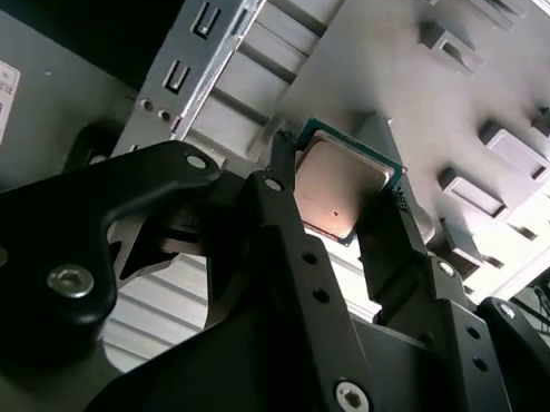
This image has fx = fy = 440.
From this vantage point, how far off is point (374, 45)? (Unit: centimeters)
30.2
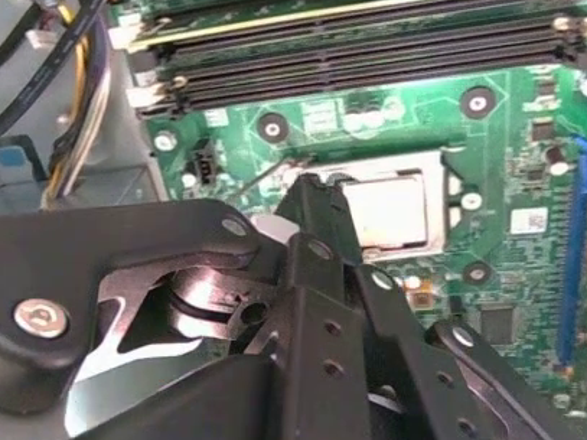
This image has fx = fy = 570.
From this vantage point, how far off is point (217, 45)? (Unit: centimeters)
20.2
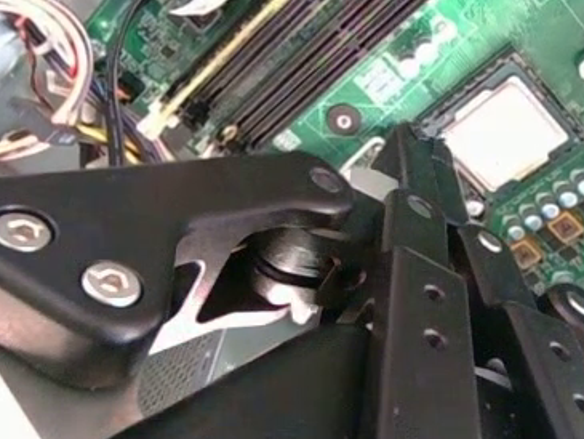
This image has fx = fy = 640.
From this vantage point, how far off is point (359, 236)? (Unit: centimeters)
11.3
